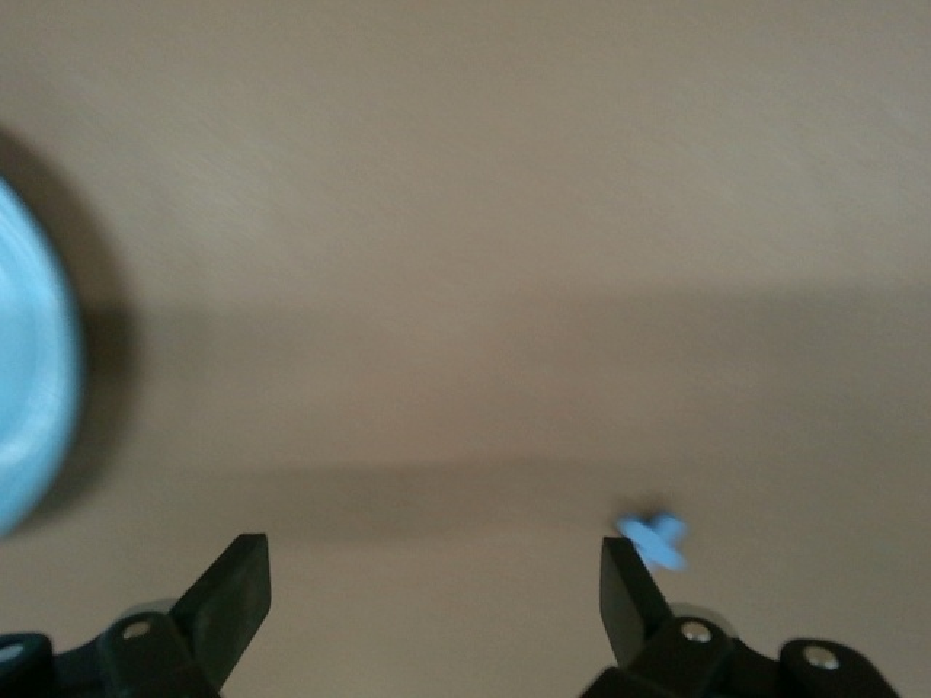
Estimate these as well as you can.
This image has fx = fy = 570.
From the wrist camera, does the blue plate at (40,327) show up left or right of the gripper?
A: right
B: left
B
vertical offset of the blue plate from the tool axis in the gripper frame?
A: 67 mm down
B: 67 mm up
B
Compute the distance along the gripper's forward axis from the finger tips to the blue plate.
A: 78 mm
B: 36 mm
A
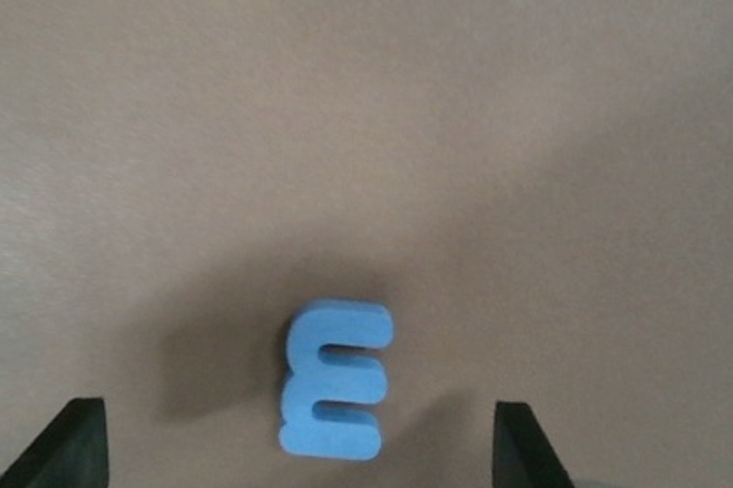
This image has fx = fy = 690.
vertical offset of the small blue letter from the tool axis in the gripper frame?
4 mm up
